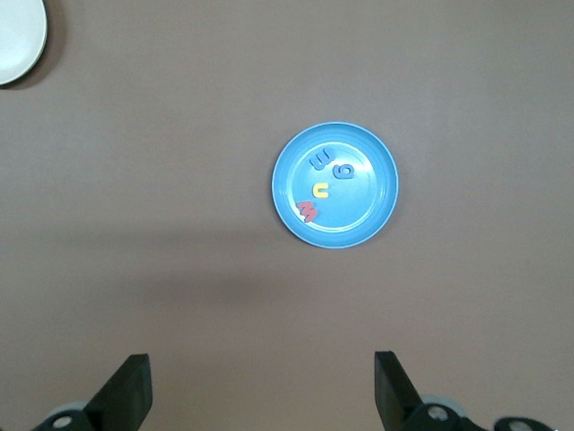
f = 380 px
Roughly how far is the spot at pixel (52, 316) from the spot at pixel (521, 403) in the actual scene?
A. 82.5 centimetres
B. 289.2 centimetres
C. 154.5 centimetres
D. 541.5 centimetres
A. 82.5 centimetres
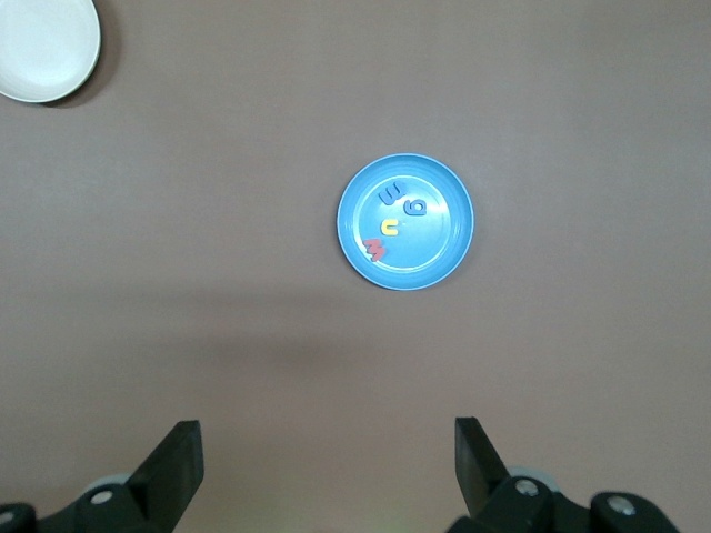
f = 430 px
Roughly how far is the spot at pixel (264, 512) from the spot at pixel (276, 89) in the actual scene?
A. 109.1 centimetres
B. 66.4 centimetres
B. 66.4 centimetres
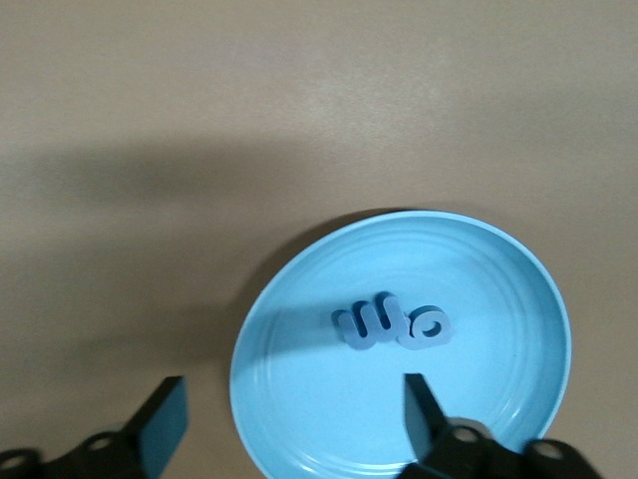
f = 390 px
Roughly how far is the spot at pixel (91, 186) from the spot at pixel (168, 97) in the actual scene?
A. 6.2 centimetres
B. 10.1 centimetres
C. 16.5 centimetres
A. 6.2 centimetres
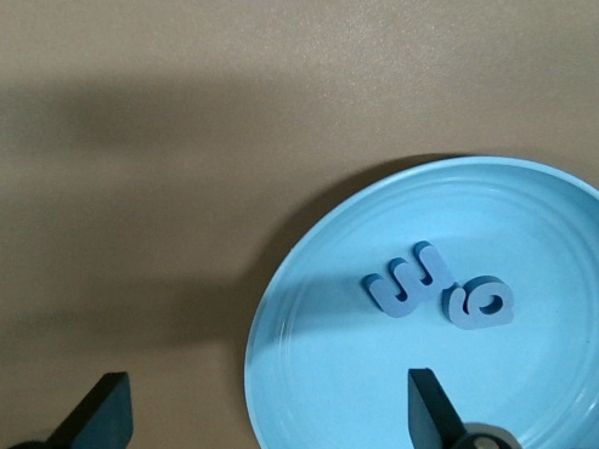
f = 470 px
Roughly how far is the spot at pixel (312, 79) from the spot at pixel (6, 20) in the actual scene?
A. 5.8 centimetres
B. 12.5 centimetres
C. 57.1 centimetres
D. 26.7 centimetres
B. 12.5 centimetres
